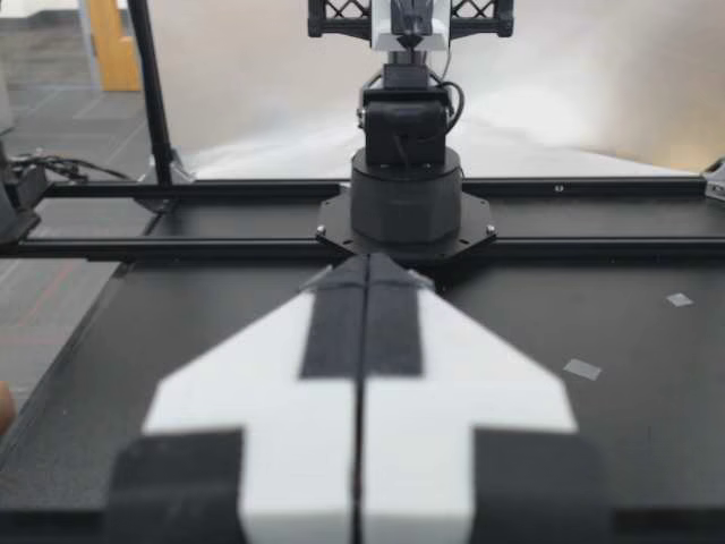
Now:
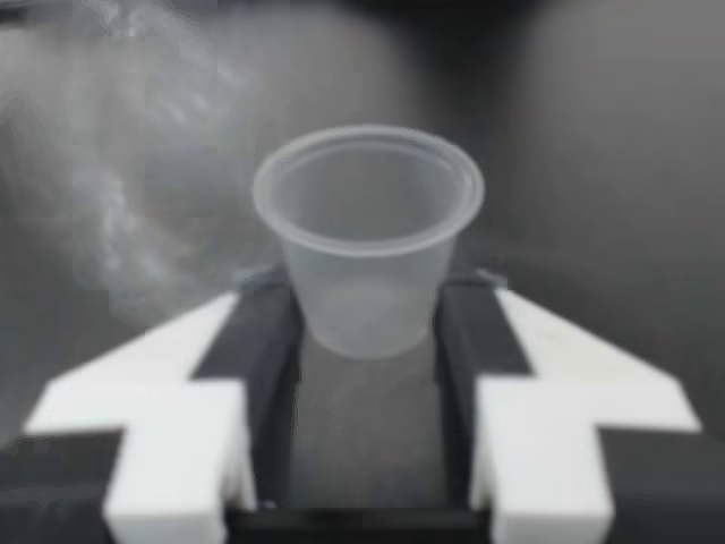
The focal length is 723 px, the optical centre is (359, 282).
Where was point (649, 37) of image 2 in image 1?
[520, 326]
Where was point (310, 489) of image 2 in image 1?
out of view
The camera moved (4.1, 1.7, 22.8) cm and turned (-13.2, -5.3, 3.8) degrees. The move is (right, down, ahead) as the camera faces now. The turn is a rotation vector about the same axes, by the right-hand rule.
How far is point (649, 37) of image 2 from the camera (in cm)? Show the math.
In image 1: (520, 326)
Lens distortion: small
Without the rotation = (520, 326) rotated by (13.2, 5.3, -3.8) degrees = (592, 144)
Parallax in y = 144 − 37 = 107 px
Pixels from centre = 144 − 282 = -138 px
Depth = (focal length × move down − pixels from centre × move ahead) / parallax = (723 × 1.7 − (-138) × 22.8) / 107 = (1229.1 − (-3146.4)) / 107 = 4375.5 / 107 = 40.9 cm
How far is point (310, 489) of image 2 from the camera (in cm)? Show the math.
In image 1: out of view, so can't triangulate
Depth by eye ≈ 23.7 cm
